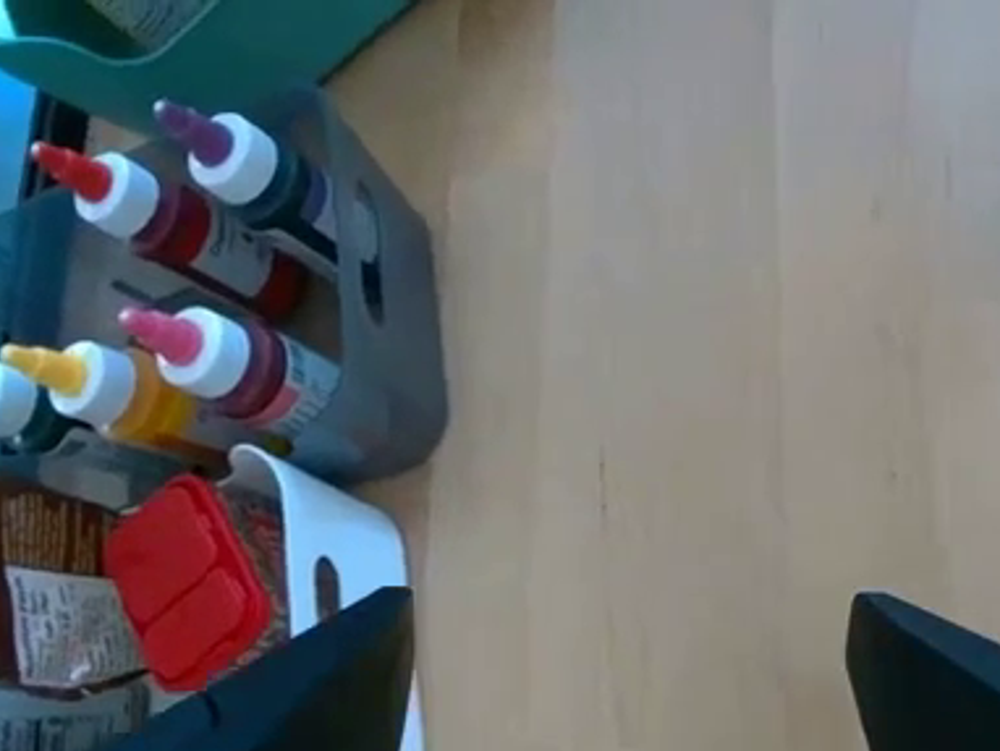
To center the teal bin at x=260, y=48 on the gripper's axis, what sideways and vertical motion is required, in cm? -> left: 14.0, up: 10.8
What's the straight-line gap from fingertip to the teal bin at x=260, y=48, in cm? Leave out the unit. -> 36.5
